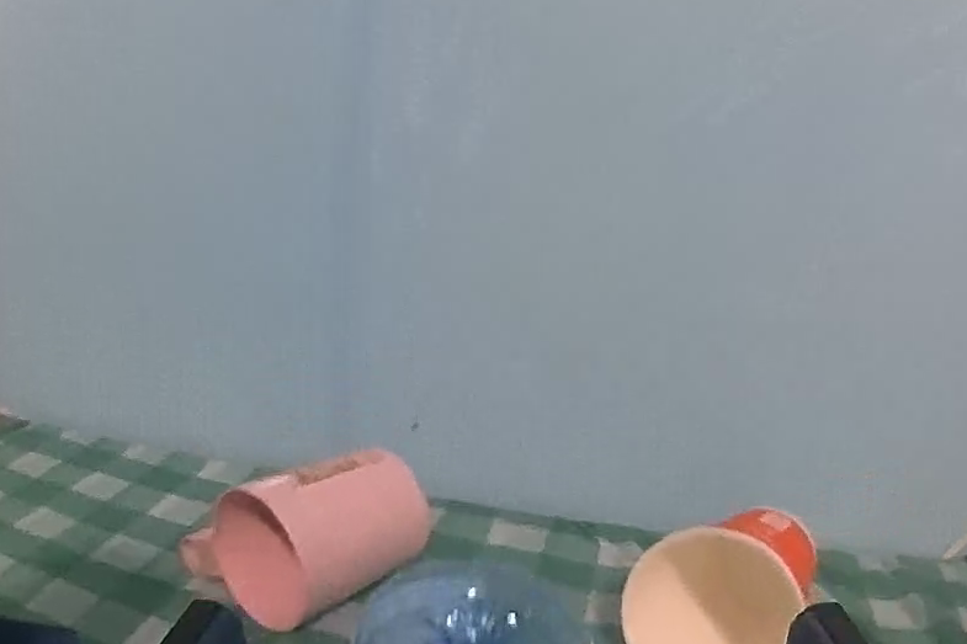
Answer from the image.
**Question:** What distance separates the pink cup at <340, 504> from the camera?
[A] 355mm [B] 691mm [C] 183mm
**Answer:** A

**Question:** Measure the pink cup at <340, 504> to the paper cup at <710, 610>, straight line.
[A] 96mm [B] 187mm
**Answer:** B

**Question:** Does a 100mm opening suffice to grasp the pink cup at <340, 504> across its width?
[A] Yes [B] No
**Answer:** A

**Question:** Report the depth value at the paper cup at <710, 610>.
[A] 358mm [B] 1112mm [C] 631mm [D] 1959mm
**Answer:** A

